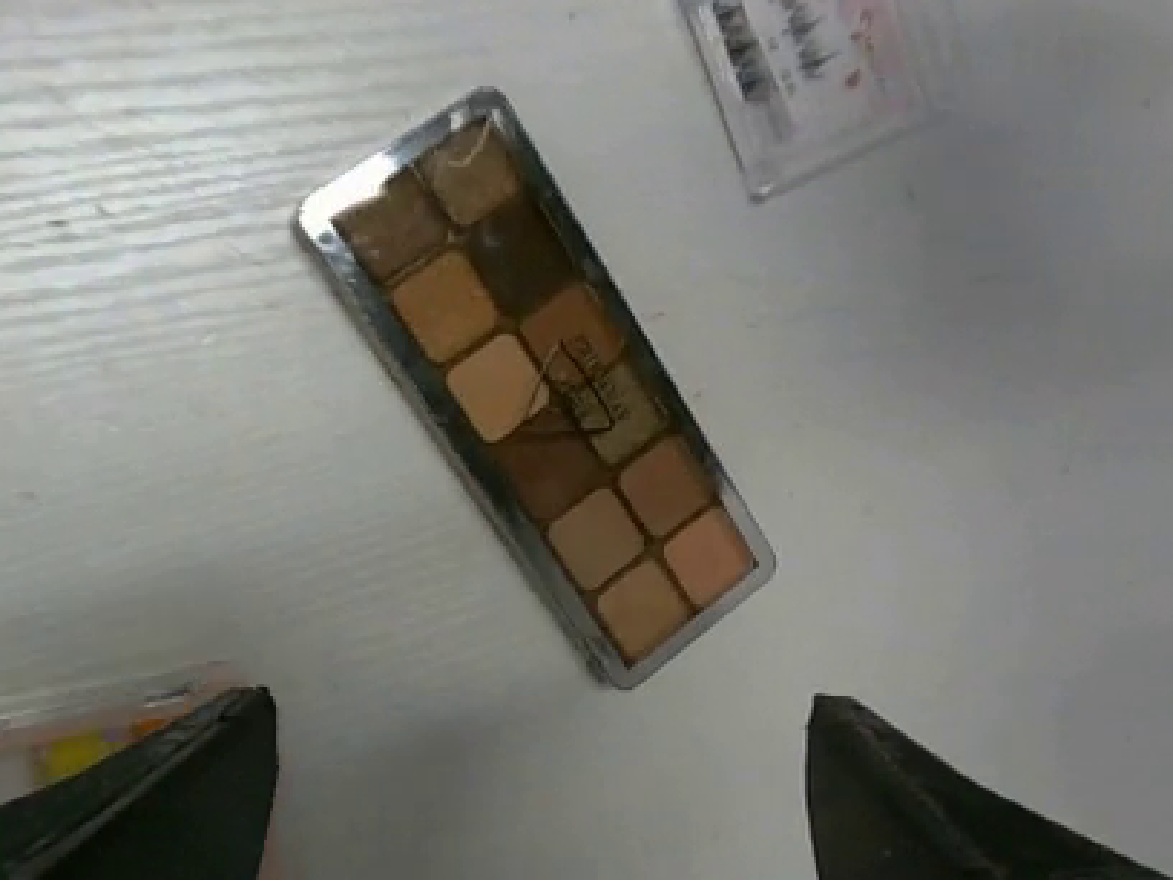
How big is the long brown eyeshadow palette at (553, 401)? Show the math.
Actual size ≈ 13.1 cm
Edges: (392, 147), (700, 632)
Apparent size = √((700 - 392)² + (632 - 147)²) = 575 px
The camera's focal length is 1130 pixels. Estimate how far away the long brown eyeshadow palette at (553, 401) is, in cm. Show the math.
Depth = focal length · actual size / apparent size = 1130 · 13.1 / 575 = 25.7 cm
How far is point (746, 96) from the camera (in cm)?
26.5
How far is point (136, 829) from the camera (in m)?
0.106
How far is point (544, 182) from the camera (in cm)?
24.6
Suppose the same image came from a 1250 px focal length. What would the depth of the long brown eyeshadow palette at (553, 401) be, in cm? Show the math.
Depth = focal length · actual size / apparent size = 1250 · 13.1 / 575 = 28.5 cm
